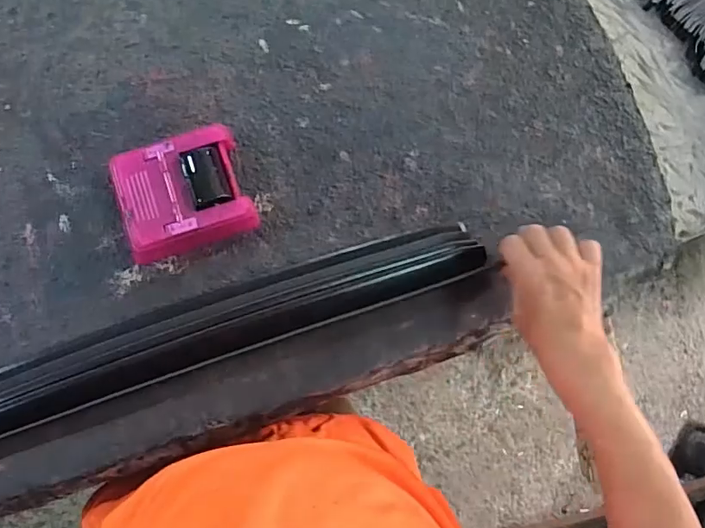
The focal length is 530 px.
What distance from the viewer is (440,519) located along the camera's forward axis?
38.9 centimetres

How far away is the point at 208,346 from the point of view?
1.457 feet

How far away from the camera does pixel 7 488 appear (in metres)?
0.384

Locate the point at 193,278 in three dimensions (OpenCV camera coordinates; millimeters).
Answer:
(-139, 11, 455)

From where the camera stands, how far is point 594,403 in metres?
0.398

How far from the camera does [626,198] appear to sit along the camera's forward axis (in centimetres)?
57.5

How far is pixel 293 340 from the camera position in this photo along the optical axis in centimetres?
46.8

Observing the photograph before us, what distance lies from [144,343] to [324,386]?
0.544 ft

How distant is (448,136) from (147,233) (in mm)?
305

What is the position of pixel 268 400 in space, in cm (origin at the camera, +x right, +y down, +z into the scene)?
(-7.4, 12.1, 45.6)

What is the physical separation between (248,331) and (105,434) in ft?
0.518

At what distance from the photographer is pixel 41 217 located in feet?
1.411

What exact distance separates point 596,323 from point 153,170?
397 millimetres

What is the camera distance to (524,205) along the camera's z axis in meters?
0.538

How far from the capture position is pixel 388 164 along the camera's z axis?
50.7cm

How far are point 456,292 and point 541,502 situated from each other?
4.134 feet

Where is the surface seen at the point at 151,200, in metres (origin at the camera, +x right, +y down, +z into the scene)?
(-0.165, -0.057, 0.422)
